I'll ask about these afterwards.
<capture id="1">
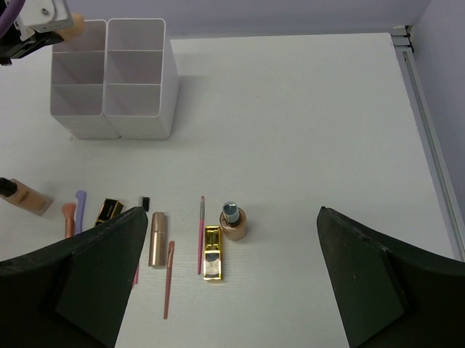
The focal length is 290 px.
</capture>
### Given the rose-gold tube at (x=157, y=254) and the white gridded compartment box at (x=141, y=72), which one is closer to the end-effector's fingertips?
the rose-gold tube

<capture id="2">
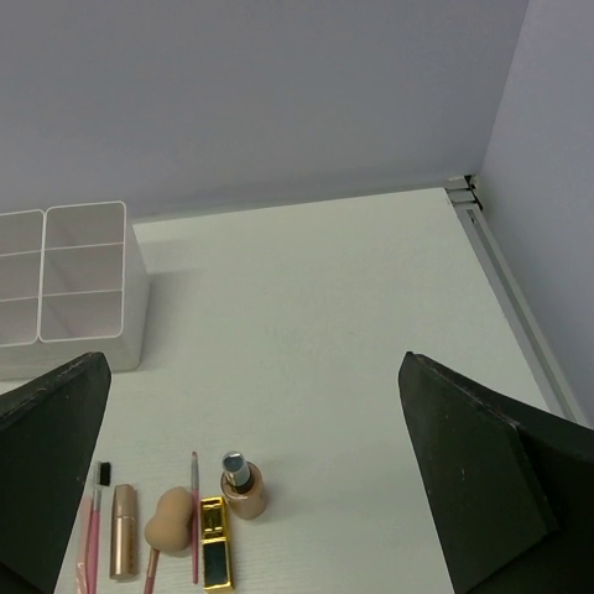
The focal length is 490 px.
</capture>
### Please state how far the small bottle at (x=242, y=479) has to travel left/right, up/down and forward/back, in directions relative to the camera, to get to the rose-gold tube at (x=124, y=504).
112 mm left, then 46 mm down, then 60 mm forward

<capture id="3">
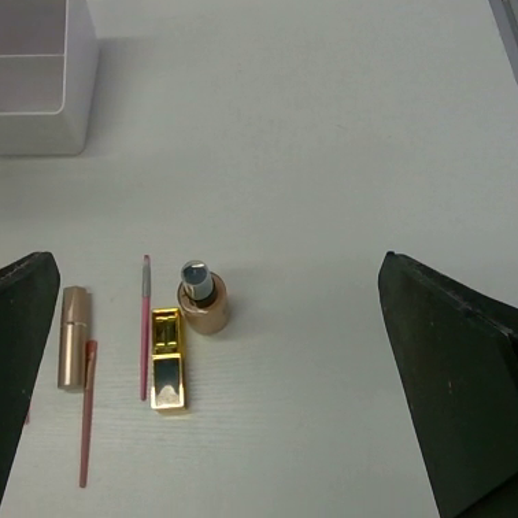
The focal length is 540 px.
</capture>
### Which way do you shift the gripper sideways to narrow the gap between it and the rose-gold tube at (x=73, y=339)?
left

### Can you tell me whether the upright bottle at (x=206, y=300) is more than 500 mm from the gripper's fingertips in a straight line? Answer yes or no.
no

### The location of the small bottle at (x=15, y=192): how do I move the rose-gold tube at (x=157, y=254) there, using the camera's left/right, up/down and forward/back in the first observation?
207 mm left, then 88 mm up, then 2 mm forward

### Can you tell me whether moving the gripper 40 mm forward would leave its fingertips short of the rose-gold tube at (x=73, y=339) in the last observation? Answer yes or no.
yes

